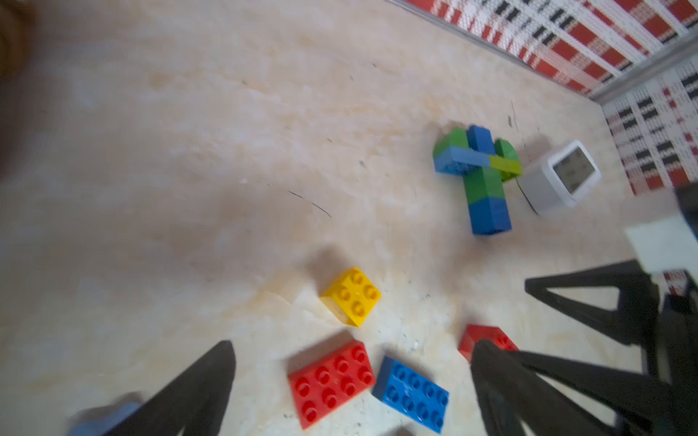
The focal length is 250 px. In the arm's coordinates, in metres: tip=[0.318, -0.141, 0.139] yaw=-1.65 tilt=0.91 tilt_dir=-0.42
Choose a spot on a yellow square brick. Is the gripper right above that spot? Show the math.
Yellow square brick: pixel (350, 297)
Spot straight below the gripper: (292, 334)
Offset right in the picture ≈ 0.034 m
Offset up in the picture ≈ 0.026 m
Picture right, in the arm's axes = (cos(yaw), sin(yaw)) = (cos(-1.65), sin(-1.65)) = (-0.079, -0.997)
Picture up, in the arm's axes = (-sin(yaw), cos(yaw)) = (0.997, -0.079)
Move = offset right * picture right + offset up * picture up = 0.034 * (-0.079, -0.997) + 0.026 * (0.997, -0.079) = (0.023, -0.036) m
New position = tip + move = (0.318, -0.141) + (0.023, -0.036) = (0.341, -0.177) m
Length of the move = sqrt(0.023^2 + (-0.036)^2) = 0.043 m
Lined up (within 0.02 m)? 0.043 >= 0.02, so no
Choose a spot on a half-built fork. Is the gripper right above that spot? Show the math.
Half-built fork: pixel (480, 177)
Spot straight below the gripper: (292, 334)
Offset right in the picture ≈ 0.216 m
Offset up in the picture ≈ 0.169 m
Picture right, in the arm's axes = (cos(yaw), sin(yaw)) = (cos(-1.65), sin(-1.65)) = (-0.079, -0.997)
Picture up, in the arm's axes = (-sin(yaw), cos(yaw)) = (0.997, -0.079)
Move = offset right * picture right + offset up * picture up = 0.216 * (-0.079, -0.997) + 0.169 * (0.997, -0.079) = (0.151, -0.229) m
New position = tip + move = (0.318, -0.141) + (0.151, -0.229) = (0.469, -0.370) m
Length of the move = sqrt(0.151^2 + (-0.229)^2) = 0.274 m
Lined up (within 0.02 m)? 0.274 >= 0.02, so no
